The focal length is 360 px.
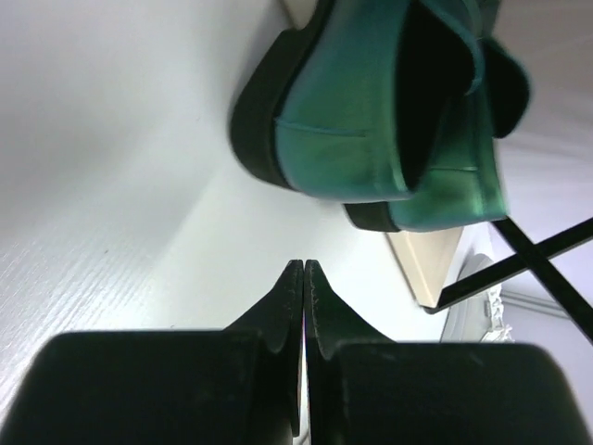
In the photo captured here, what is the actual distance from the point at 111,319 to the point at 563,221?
782mm

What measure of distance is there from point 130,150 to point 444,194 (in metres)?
0.18

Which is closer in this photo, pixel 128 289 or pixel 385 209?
pixel 128 289

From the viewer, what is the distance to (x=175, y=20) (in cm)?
18.2

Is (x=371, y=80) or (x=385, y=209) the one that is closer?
(x=371, y=80)

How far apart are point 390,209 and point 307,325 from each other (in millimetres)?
184

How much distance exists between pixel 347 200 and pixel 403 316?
330 millimetres

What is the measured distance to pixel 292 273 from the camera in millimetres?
127

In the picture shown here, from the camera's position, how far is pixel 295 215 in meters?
0.28

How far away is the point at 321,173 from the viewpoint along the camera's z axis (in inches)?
7.46

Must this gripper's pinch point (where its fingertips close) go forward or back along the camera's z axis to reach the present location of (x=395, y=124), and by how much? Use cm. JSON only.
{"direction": "forward", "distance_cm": 2.0}

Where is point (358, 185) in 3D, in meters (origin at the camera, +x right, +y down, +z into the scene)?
(0.029, -0.019, 0.184)

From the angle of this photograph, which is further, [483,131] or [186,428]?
[483,131]

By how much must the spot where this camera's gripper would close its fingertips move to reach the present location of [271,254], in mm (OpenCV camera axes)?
(-22, 4, 115)

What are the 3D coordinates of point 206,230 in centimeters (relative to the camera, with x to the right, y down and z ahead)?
(-5.7, 0.4, 21.6)

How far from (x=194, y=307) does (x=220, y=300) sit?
0.066 ft

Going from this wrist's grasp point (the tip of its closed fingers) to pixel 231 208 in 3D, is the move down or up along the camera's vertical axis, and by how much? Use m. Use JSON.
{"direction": "up", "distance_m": 0.029}

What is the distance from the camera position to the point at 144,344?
34 millimetres

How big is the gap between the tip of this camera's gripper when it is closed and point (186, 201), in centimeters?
9.0

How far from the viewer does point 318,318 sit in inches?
3.42

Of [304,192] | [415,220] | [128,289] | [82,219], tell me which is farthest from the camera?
[415,220]

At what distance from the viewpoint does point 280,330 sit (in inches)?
3.11

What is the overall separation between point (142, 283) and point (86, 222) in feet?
0.14

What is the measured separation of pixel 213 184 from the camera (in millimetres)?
215

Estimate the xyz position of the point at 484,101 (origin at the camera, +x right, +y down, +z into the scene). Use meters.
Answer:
(0.115, -0.077, 0.226)

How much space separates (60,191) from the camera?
15.5 cm

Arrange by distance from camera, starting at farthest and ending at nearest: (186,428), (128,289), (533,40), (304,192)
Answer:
(533,40), (304,192), (128,289), (186,428)
